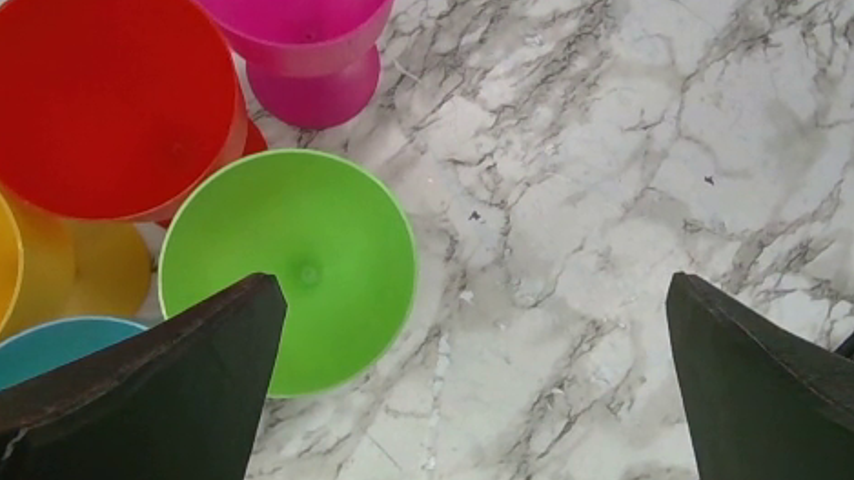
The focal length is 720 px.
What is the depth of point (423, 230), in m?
0.413
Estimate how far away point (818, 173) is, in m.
0.473
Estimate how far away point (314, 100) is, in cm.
39.3
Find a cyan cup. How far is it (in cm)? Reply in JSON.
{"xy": [33, 353], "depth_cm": 23.3}
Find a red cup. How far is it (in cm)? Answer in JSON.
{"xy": [102, 100], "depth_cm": 27.8}
